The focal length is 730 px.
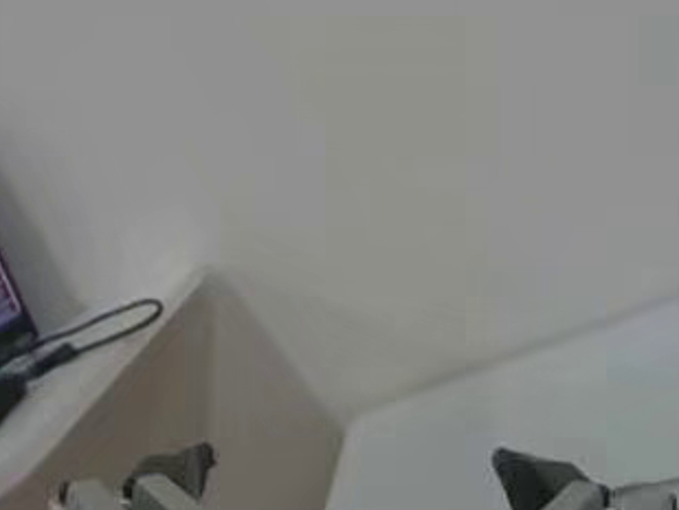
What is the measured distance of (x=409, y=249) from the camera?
2.216 ft

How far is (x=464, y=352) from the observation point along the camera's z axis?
0.69 m

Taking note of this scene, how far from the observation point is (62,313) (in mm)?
770

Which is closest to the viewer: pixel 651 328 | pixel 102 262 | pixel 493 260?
pixel 651 328

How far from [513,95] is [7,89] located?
481 mm

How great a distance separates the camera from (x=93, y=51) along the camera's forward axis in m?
0.68

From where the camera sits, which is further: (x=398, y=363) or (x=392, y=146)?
(x=398, y=363)

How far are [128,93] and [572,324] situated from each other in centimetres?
46.6

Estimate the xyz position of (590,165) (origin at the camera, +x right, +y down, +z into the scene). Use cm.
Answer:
(21.4, -7.5, 62.3)

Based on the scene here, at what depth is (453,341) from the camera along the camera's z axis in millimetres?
693

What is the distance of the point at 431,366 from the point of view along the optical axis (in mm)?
703

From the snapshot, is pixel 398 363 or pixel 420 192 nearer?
pixel 420 192

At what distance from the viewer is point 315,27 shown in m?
0.64

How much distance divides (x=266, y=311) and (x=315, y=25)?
275 millimetres

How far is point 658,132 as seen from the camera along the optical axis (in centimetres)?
60.5

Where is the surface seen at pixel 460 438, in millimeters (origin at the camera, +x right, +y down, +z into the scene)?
(100, 151, 593)

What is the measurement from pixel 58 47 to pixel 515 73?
0.42 m

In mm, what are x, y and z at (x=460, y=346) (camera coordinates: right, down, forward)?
(116, 88, 692)

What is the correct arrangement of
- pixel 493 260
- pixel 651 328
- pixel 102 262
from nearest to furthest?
pixel 651 328
pixel 493 260
pixel 102 262

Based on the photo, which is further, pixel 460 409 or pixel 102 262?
pixel 102 262

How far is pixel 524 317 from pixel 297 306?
21.7 centimetres

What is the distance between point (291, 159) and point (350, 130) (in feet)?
0.20

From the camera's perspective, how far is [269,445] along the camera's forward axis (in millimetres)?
770
